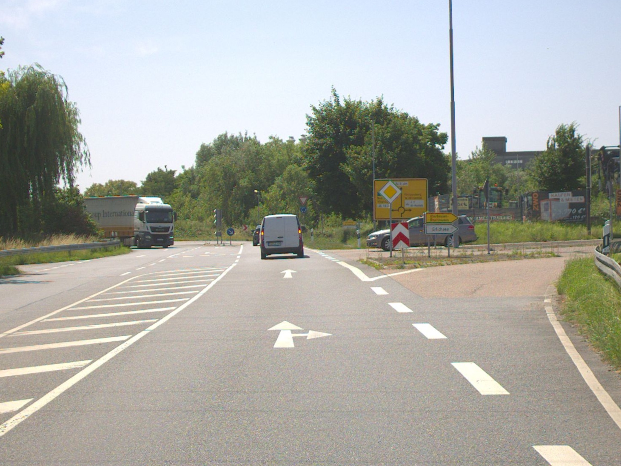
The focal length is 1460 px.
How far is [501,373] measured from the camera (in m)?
14.3

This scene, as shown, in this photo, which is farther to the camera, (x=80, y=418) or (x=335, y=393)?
(x=335, y=393)

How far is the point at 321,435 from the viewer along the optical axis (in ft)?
34.5

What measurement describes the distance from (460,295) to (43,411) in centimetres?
1702

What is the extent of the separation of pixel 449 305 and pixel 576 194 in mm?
53205

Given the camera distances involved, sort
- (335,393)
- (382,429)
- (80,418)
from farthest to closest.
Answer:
(335,393), (80,418), (382,429)

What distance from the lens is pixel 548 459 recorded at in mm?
9329

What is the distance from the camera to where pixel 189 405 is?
40.2 ft

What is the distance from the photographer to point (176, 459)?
9.46m

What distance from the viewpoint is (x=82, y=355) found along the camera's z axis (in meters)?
16.9

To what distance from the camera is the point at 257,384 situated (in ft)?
44.8

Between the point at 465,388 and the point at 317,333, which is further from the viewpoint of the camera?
the point at 317,333

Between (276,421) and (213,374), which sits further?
(213,374)

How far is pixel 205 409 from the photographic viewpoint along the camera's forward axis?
11854 mm

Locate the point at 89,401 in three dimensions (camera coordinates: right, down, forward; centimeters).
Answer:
(-189, 143, 1248)

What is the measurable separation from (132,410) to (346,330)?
8.68 metres

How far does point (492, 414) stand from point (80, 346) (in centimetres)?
799

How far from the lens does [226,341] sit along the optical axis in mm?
18752

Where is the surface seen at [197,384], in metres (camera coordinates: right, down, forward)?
(-1.06, 1.42, 13.71)

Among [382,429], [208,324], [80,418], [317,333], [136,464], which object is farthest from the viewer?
[208,324]

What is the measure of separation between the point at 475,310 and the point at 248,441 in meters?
14.0

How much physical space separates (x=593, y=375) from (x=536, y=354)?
229 cm

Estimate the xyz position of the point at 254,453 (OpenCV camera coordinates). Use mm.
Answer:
(-370, 1458, 9692)
